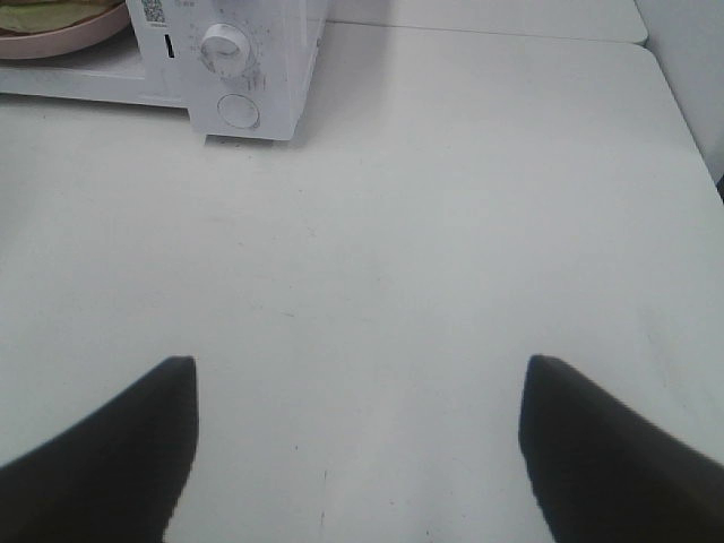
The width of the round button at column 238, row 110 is 3.6 centimeters.
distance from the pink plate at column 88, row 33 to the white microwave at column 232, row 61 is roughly 17.7 centimeters
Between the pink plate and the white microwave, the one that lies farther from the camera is the pink plate.
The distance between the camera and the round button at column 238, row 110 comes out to 49.7 centimeters.
